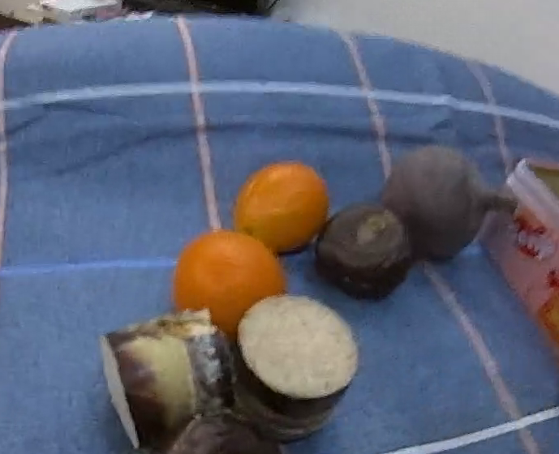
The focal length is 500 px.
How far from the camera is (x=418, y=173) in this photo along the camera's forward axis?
203 mm

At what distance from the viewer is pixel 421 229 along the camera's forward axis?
0.673 feet

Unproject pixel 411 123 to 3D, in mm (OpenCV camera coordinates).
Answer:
(71, -57, 258)

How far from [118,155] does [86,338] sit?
9.3 centimetres

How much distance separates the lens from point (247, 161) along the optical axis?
0.23m

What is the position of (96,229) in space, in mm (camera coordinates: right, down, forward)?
(-72, -1, 189)

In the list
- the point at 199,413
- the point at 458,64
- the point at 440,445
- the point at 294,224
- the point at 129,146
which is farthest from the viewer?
the point at 458,64

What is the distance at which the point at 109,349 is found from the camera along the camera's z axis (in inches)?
4.55

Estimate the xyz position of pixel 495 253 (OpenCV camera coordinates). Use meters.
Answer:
(0.108, 0.008, 0.231)

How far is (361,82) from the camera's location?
25.7 cm

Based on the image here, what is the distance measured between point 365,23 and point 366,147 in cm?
126.3

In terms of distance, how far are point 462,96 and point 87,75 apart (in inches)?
8.08

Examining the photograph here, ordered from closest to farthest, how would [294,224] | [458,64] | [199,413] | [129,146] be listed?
[199,413]
[294,224]
[129,146]
[458,64]

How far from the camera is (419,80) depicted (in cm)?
27.0

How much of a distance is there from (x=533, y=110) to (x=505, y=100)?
25mm

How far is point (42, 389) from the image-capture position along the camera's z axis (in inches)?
5.09

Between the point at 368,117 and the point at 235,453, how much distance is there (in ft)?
0.62

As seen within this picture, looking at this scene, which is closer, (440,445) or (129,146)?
(440,445)

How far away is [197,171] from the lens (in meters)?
0.22

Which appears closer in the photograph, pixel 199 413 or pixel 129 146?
pixel 199 413

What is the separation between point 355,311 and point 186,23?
169 millimetres

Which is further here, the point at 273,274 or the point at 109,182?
the point at 109,182

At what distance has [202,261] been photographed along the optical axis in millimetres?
150
